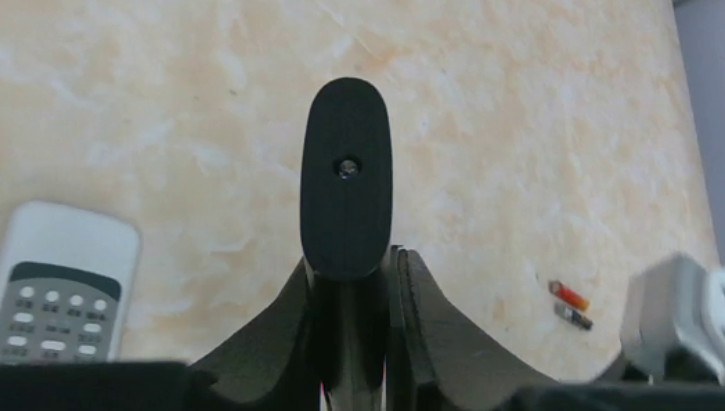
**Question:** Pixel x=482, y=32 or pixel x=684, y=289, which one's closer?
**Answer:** pixel x=684, y=289

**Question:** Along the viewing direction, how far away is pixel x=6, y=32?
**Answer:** 27.0 centimeters

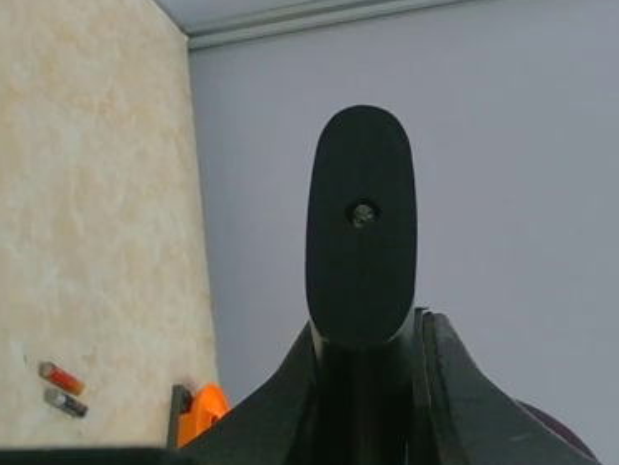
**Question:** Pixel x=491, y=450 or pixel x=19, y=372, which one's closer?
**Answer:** pixel x=491, y=450

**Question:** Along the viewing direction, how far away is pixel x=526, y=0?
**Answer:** 91.0 centimeters

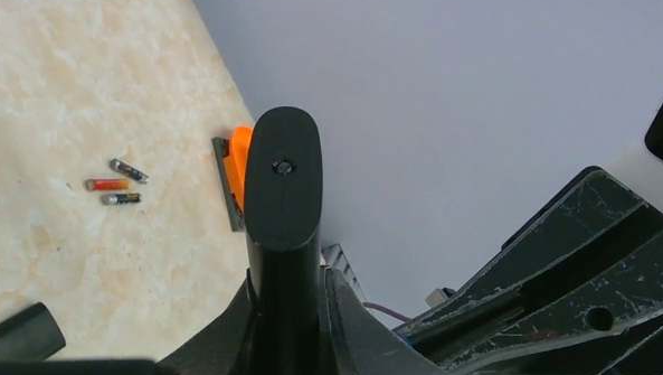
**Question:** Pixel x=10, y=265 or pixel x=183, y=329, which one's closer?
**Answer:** pixel x=10, y=265

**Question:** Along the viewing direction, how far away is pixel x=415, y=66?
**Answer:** 72.8 centimeters

